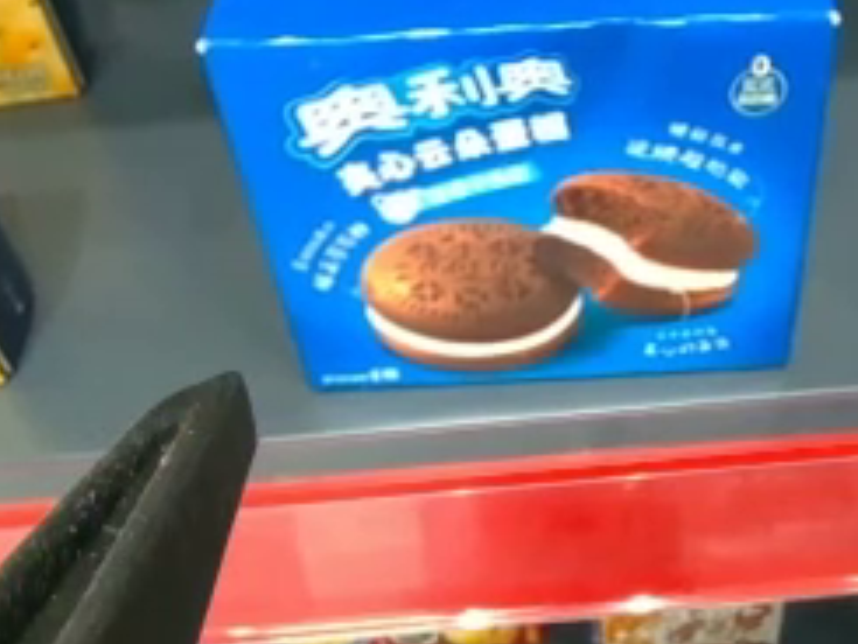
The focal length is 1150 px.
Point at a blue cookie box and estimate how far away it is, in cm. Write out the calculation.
Position in the image: (523, 12)
Edges: (222, 113), (824, 113)
Size in the image = 824 - 222 = 602 px
Real size ≈ 11.3 cm
Distance = focal length · real size / size in the image = 1150 · 11.3 / 602 = 21.6 cm
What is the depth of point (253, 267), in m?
0.299
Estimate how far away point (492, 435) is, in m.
0.262
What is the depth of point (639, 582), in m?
0.274
